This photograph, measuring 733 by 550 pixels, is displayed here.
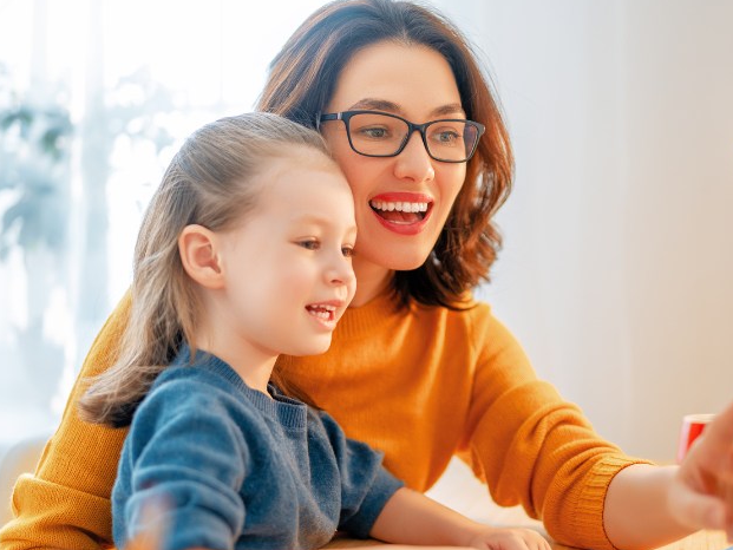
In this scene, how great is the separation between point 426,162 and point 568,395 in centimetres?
101

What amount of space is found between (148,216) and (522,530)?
46cm

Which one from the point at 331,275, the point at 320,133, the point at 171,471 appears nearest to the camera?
the point at 171,471

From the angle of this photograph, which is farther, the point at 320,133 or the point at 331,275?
the point at 320,133

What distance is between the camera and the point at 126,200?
231cm

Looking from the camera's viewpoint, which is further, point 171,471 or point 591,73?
point 591,73

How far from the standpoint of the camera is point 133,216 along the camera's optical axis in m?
2.31

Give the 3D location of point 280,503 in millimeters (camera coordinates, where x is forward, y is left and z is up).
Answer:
(804, 68, -179)

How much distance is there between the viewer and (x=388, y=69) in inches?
44.7

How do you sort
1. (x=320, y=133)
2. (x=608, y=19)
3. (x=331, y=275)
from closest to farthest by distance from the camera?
(x=331, y=275)
(x=320, y=133)
(x=608, y=19)

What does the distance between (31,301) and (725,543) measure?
1745 mm

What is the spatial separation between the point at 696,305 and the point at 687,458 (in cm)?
126

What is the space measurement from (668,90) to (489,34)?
0.36m

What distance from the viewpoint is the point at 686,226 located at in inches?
76.8

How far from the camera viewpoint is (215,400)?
2.54 ft

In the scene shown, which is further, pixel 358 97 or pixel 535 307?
pixel 535 307

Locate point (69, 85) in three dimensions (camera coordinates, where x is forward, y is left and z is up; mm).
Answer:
(2319, 663, 423)

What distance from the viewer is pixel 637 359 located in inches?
78.1

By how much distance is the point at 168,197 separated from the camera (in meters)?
0.91

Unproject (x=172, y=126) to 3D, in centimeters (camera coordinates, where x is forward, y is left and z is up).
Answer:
(225, 42, 32)

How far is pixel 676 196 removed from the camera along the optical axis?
1956 millimetres

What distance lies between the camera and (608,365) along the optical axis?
6.46 feet

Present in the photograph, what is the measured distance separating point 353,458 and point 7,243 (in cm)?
159
